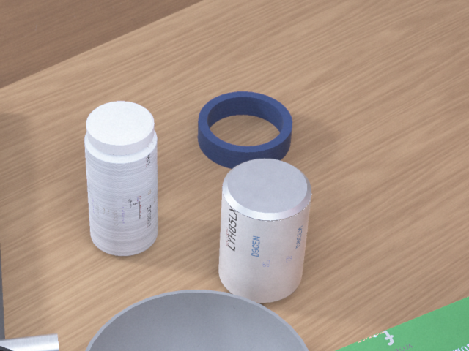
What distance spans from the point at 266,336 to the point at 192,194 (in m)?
0.21

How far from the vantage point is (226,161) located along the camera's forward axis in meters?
1.12

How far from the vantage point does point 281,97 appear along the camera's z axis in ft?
3.97

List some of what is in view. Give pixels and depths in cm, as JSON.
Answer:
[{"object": "can", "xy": [264, 229], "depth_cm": 93.3}]

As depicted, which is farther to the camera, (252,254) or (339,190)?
(339,190)

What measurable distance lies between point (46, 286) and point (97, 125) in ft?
0.51

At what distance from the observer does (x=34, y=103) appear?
1.19 metres

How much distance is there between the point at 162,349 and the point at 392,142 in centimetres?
35.8

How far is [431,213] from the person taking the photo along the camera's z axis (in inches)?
42.93

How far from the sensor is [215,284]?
3.328 ft

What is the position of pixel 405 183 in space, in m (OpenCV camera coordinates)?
(0.167, 0.007, 1.120)

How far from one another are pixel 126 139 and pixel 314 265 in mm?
216

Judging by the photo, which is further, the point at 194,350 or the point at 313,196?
the point at 313,196

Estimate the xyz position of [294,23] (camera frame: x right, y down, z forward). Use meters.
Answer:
(0.069, -0.173, 1.309)

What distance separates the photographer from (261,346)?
93.7 cm

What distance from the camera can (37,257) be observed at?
3.375 ft

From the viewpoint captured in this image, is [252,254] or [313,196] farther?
[313,196]

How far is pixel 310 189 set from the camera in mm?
953
